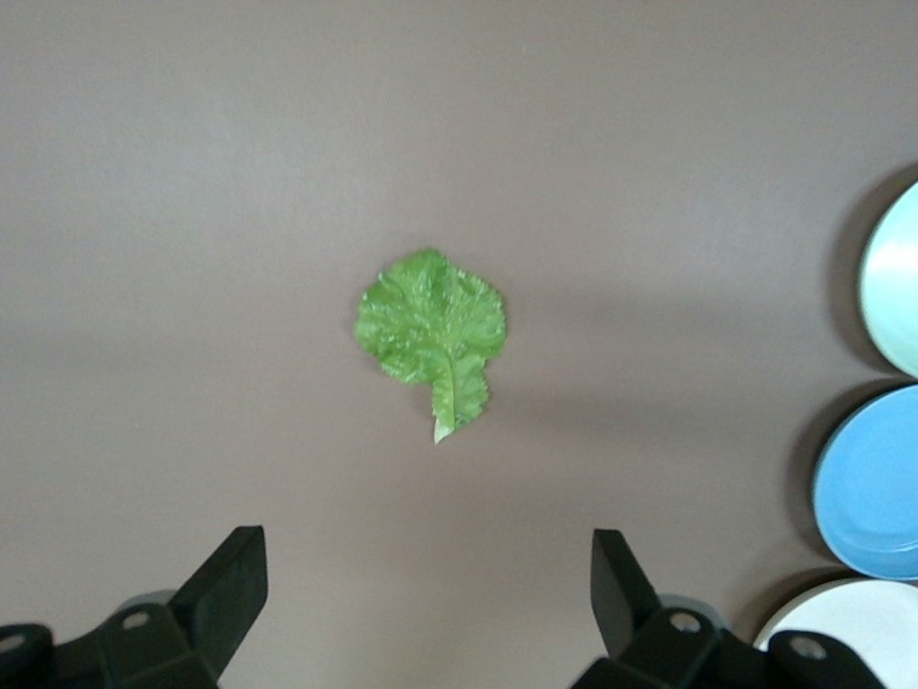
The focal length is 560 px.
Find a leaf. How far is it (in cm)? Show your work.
Pixel: (432, 323)
Endpoints: (390, 268), (488, 395)
Size in the image = √((488 − 390)² + (395 − 268)²) = 160 px
True size ≈ 14.2 cm
Distance = focal length × true size ÷ size in the image = 560 × 14.2 ÷ 160 = 49.7 cm
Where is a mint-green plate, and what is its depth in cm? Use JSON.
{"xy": [891, 257], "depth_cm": 48.7}
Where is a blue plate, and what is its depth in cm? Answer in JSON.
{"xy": [865, 488], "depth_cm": 53.0}
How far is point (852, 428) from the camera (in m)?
0.511
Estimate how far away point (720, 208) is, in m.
0.484
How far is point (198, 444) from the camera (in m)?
0.509
